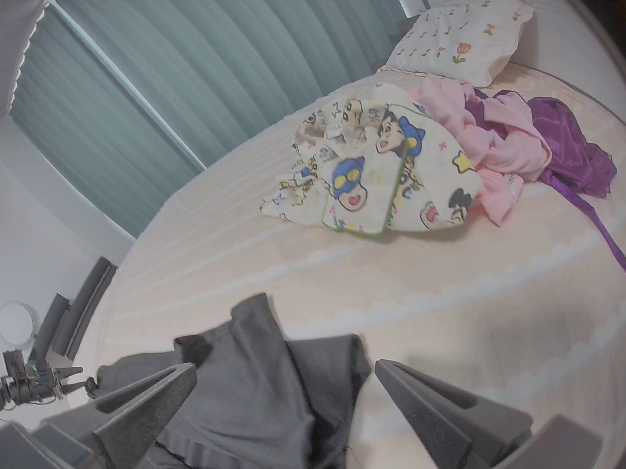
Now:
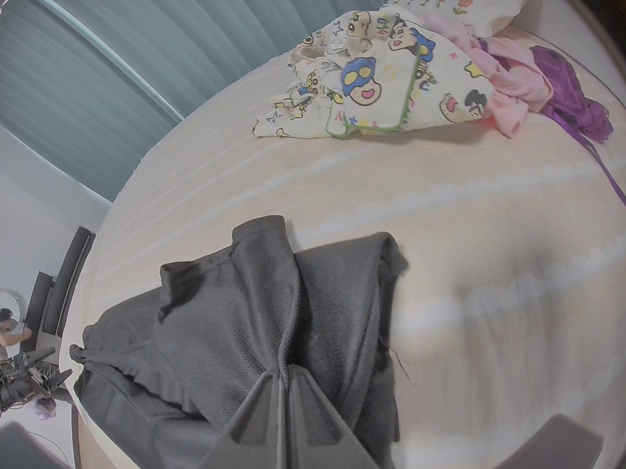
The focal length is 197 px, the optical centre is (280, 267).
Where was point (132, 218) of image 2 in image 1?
[151, 268]
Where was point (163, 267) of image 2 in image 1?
[176, 341]
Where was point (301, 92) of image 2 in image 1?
[303, 174]
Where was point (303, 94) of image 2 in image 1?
[305, 176]
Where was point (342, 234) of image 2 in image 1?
[323, 337]
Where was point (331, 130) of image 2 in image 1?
[326, 221]
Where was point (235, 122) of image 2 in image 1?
[247, 190]
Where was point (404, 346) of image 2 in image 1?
[360, 440]
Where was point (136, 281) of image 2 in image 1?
[151, 335]
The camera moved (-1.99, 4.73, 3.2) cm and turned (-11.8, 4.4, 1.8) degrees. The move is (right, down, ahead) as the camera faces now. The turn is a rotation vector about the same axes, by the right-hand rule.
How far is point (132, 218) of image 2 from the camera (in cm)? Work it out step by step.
Same point in image 1: (151, 268)
Lens distortion: too large to triangulate
Depth ~ 47.6 cm
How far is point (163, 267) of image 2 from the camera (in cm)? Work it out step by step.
Same point in image 1: (176, 341)
Lens distortion: too large to triangulate
Depth ~ 17.0 cm
